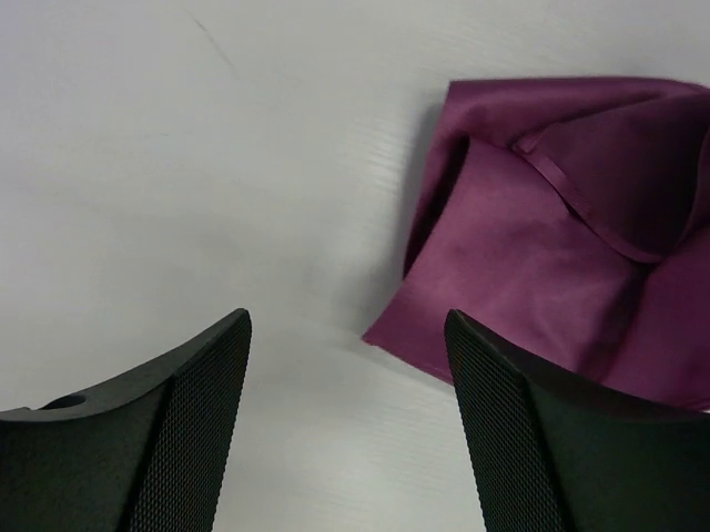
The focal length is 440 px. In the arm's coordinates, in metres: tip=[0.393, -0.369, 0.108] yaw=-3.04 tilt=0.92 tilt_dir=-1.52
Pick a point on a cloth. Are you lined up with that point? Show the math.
Cloth: pixel (560, 227)
Spot straight below the gripper: (337, 308)
Offset right in the picture ≈ 0.127 m
Offset up in the picture ≈ 0.045 m
Picture right, in the arm's axes = (cos(yaw), sin(yaw)) = (cos(-3.04), sin(-3.04)) = (-0.995, -0.101)
Picture up, in the arm's axes = (-sin(yaw), cos(yaw)) = (0.101, -0.995)
Move = offset right · picture right + offset up · picture up = 0.127 · (-0.995, -0.101) + 0.045 · (0.101, -0.995) = (-0.122, -0.058) m
Goal = tip + move = (0.393, -0.369) + (-0.122, -0.058) = (0.271, -0.427) m
Distance to move = √((-0.122)² + (-0.058)²) = 0.135 m
Lined up (within 0.02 m)? 0.135 ≥ 0.02, so no
